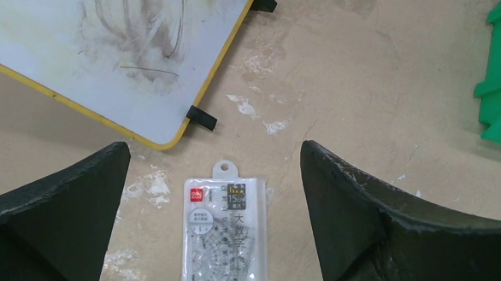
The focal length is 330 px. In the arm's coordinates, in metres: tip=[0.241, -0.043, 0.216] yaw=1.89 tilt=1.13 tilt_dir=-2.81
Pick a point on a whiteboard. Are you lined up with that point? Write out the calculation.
Whiteboard: at (110, 1)
Going straight down, the gripper lands at: (227, 174)
Error right in the picture: about -0.099 m
Error up in the picture: about 0.143 m
Picture right, in the arm's axes = (cos(yaw), sin(yaw)) = (cos(1.89), sin(1.89)) = (-0.314, 0.949)
Picture up, in the arm's axes = (-sin(yaw), cos(yaw)) = (-0.949, -0.314)
Move = error right * picture right + error up * picture up = -0.099 * (-0.314, 0.949) + 0.143 * (-0.949, -0.314) = (-0.105, -0.139) m
New position = tip + move = (0.241, -0.043) + (-0.105, -0.139) = (0.136, -0.182) m
Distance to move = sqrt((-0.105)^2 + (-0.139)^2) = 0.174 m
Lined up (within 0.02 m)? 0.174 >= 0.02, so no
